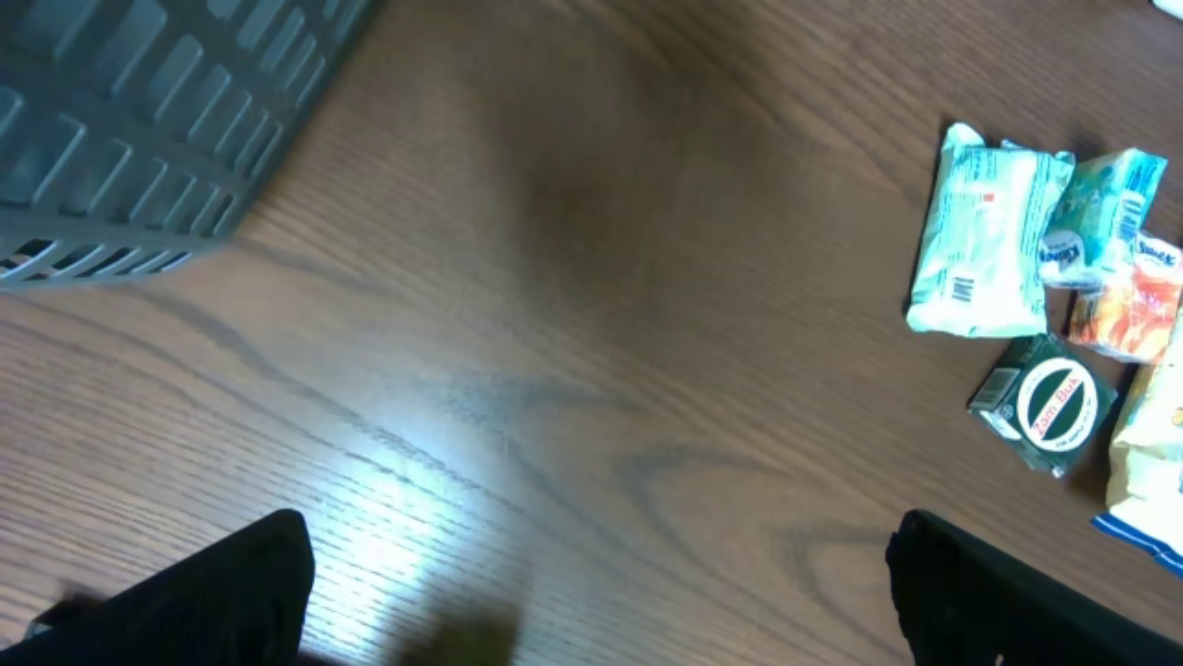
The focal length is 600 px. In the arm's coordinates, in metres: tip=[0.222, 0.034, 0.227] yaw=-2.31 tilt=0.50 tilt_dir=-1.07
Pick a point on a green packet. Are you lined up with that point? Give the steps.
Green packet: at (1041, 400)
Going straight down, the gripper lands at: (517, 399)
Gap right in the picture ≈ 0.308 m
Gap up in the picture ≈ 0.001 m
Picture right, in the arm's axes = (cos(yaw), sin(yaw)) = (cos(-2.31), sin(-2.31)) = (-0.674, -0.739)
Picture up, in the arm's axes = (-sin(yaw), cos(yaw)) = (0.739, -0.674)
Move = gap right × picture right + gap up × picture up = 0.308 × (-0.674, -0.739) + 0.001 × (0.739, -0.674) = (-0.207, -0.228) m
New position = tip + move = (0.222, 0.034) + (-0.207, -0.228) = (0.015, -0.194) m
Length of the move = √((-0.207)² + (-0.228)²) = 0.308 m
Lined up (within 0.02 m)? 0.308 ≥ 0.02, so no
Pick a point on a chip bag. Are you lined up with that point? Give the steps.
Chip bag: at (1000, 184)
Going straight down, the gripper lands at: (517, 399)
Gap right in the picture ≈ 0.268 m
Gap up in the picture ≈ 0.124 m
Picture right, in the arm's axes = (cos(yaw), sin(yaw)) = (cos(-2.31), sin(-2.31)) = (-0.674, -0.739)
Picture up, in the arm's axes = (-sin(yaw), cos(yaw)) = (0.739, -0.674)
Move = gap right × picture right + gap up × picture up = 0.268 × (-0.674, -0.739) + 0.124 × (0.739, -0.674) = (-0.089, -0.282) m
New position = tip + move = (0.222, 0.034) + (-0.089, -0.282) = (0.133, -0.248) m
Length of the move = √((-0.089)² + (-0.282)²) = 0.296 m
Lined up (within 0.02 m)? 0.296 ≥ 0.02, so no
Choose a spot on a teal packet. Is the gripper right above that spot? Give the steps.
Teal packet: at (1098, 219)
Going straight down, the gripper lands at: (517, 399)
Gap right in the picture ≈ 0.318 m
Gap up in the picture ≈ 0.104 m
Picture right, in the arm's axes = (cos(yaw), sin(yaw)) = (cos(-2.31), sin(-2.31)) = (-0.674, -0.739)
Picture up, in the arm's axes = (-sin(yaw), cos(yaw)) = (0.739, -0.674)
Move = gap right × picture right + gap up × picture up = 0.318 × (-0.674, -0.739) + 0.104 × (0.739, -0.674) = (-0.137, -0.305) m
New position = tip + move = (0.222, 0.034) + (-0.137, -0.305) = (0.085, -0.271) m
Length of the move = √((-0.137)² + (-0.305)²) = 0.334 m
Lined up (within 0.02 m)? 0.334 ≥ 0.02, so no
